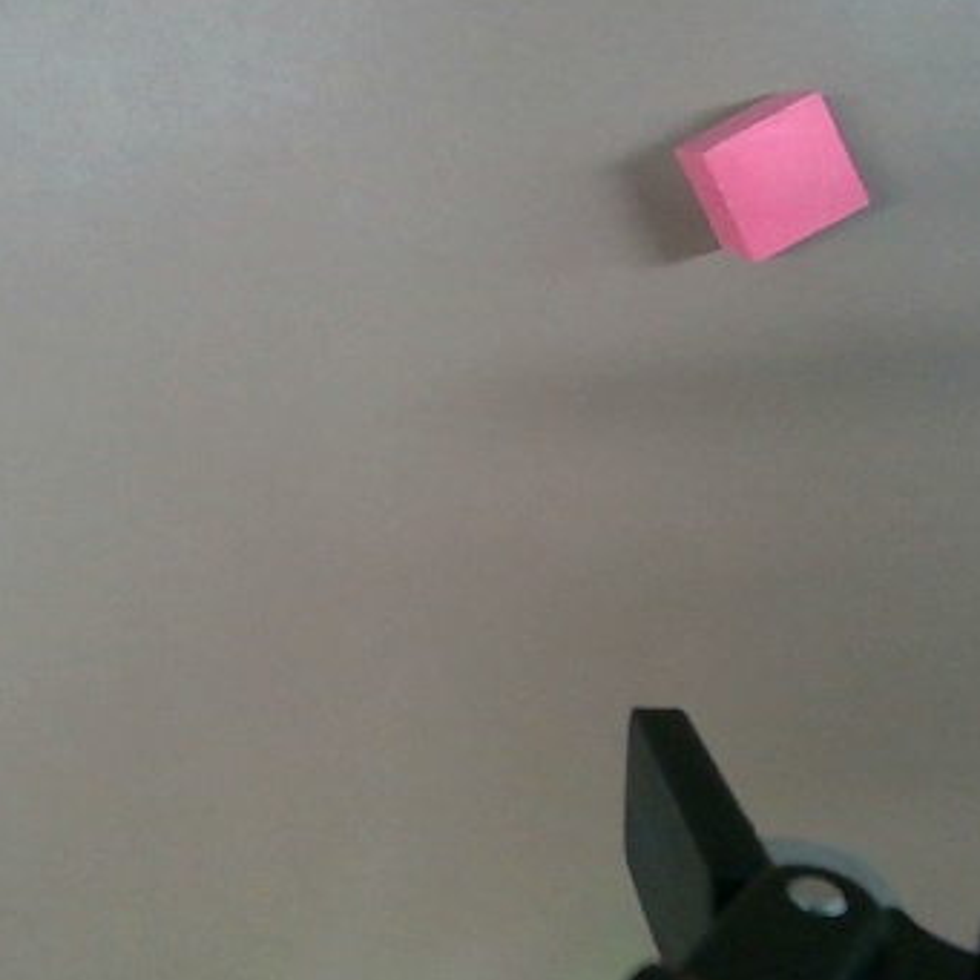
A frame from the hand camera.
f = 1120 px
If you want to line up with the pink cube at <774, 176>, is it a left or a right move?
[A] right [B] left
[A] right
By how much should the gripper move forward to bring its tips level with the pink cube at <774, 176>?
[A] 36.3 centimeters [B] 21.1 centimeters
[A] 36.3 centimeters
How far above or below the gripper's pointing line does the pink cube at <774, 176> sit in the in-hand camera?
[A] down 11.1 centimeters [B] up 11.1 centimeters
[B] up 11.1 centimeters
